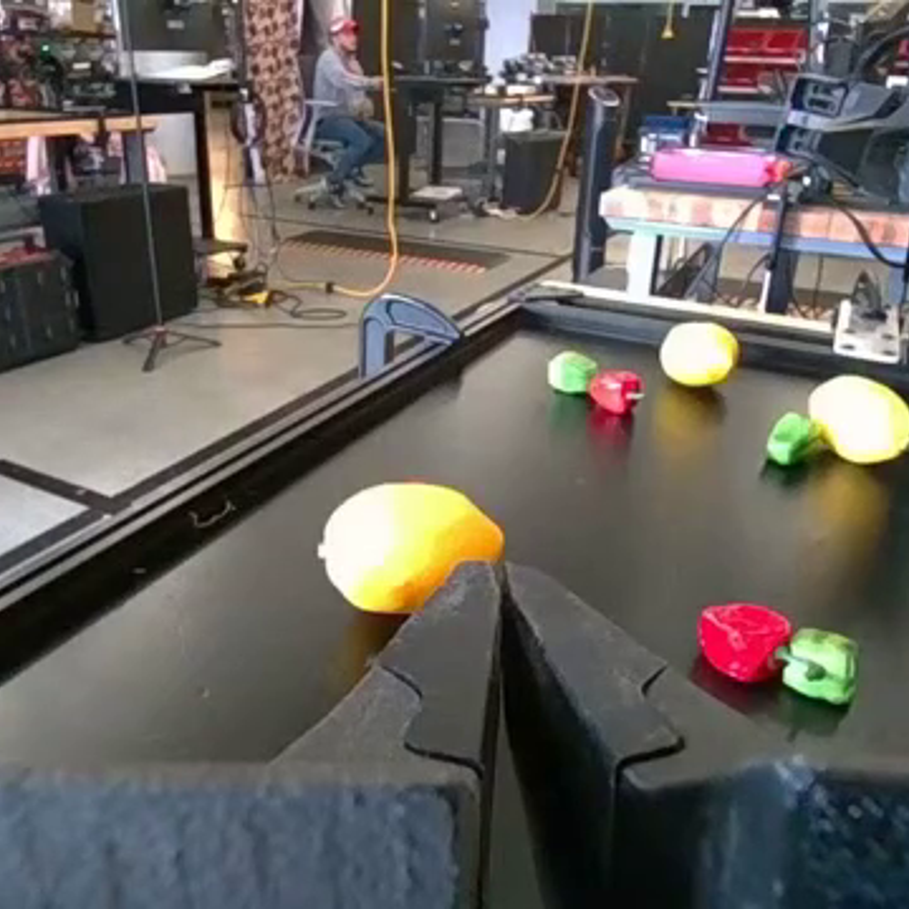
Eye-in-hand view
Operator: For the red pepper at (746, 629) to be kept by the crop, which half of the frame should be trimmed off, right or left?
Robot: left
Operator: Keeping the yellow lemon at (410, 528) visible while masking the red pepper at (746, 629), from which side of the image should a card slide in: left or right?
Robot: right
